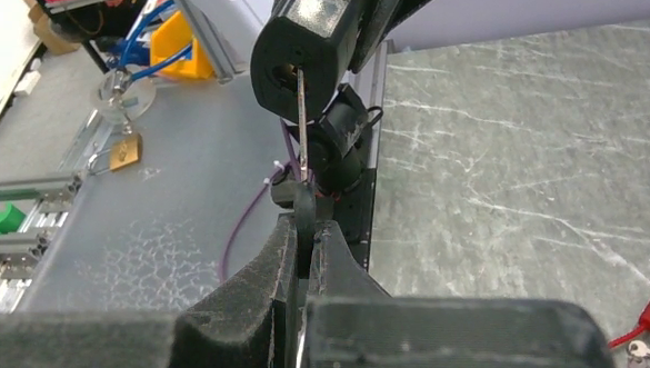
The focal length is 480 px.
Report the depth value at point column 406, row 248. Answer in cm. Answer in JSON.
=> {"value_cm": 57.2}
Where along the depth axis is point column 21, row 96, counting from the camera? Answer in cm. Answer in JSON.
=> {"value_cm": 277.3}
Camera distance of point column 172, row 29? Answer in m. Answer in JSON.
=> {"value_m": 0.907}
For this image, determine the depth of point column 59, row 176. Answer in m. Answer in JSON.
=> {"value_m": 0.815}
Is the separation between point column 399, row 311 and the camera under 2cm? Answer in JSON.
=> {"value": false}
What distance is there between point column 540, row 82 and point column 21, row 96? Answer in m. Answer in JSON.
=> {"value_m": 2.963}
